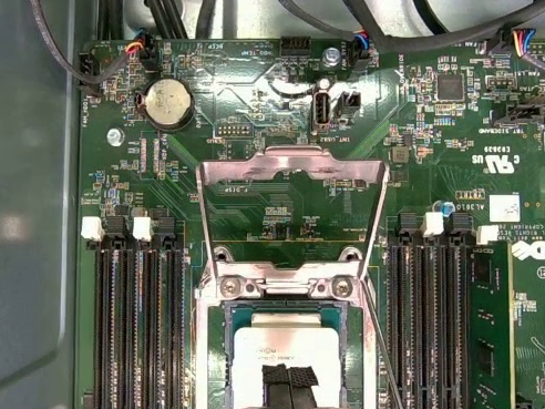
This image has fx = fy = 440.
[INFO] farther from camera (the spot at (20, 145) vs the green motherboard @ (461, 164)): The green motherboard @ (461, 164)
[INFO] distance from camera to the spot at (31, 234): 0.157 meters
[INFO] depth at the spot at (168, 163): 0.190 meters
